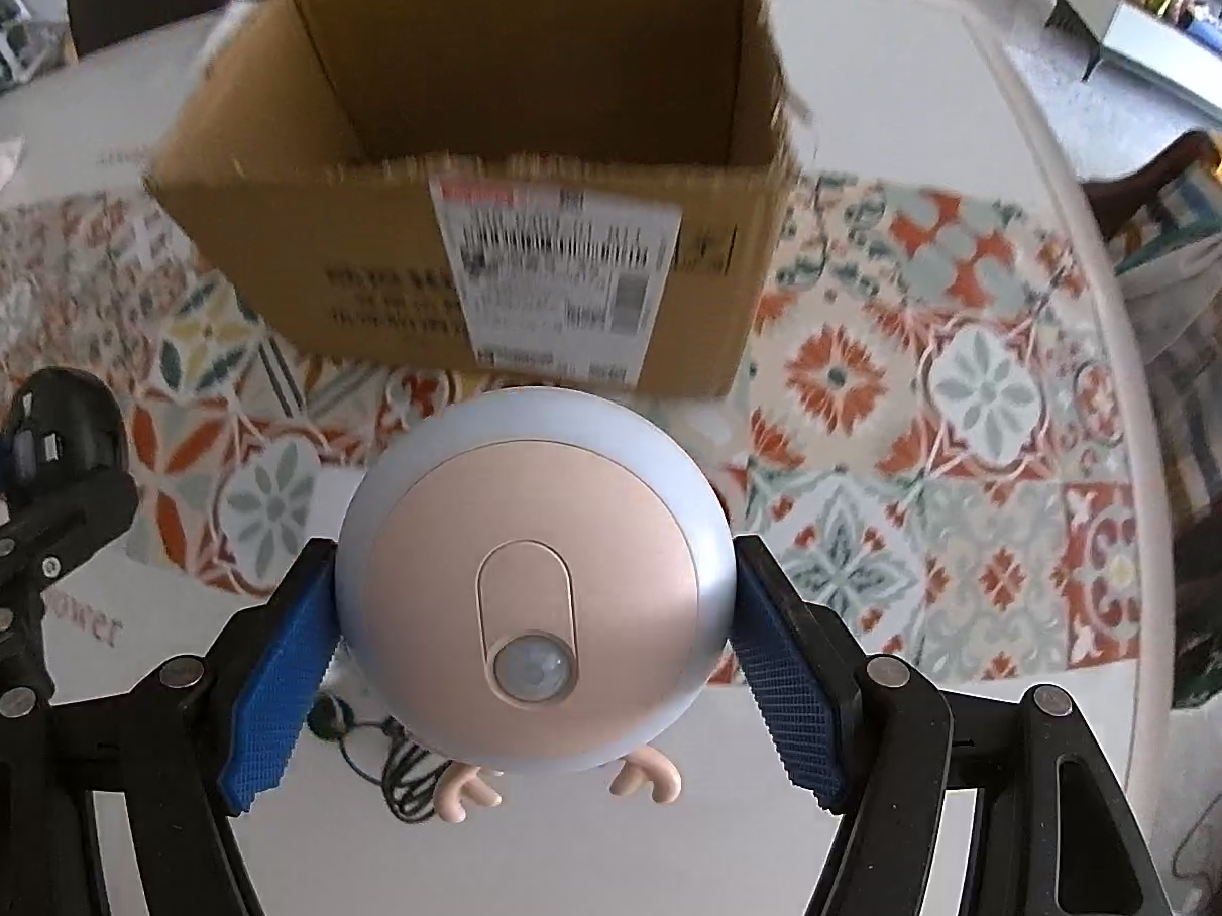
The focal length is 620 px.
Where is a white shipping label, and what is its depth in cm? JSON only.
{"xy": [560, 276], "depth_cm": 20.8}
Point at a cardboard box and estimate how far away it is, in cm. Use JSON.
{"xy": [571, 121], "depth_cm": 31.8}
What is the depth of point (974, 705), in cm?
6.1
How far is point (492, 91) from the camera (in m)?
0.307
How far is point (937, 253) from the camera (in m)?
0.304
